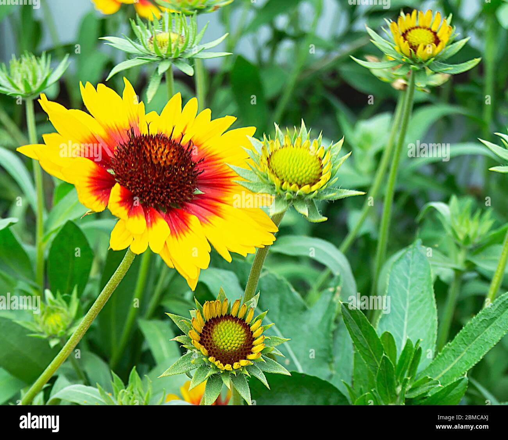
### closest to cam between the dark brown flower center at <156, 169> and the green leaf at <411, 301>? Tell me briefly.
the dark brown flower center

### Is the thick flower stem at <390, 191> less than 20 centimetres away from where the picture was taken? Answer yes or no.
no

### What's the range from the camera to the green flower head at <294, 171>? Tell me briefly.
Its depth is about 23 centimetres.

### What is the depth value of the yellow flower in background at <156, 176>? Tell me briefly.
Close to 24 centimetres.

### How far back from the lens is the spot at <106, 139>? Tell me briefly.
I'd say 24 centimetres.

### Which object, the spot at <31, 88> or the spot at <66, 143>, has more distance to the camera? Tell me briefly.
The spot at <31, 88> is deeper.

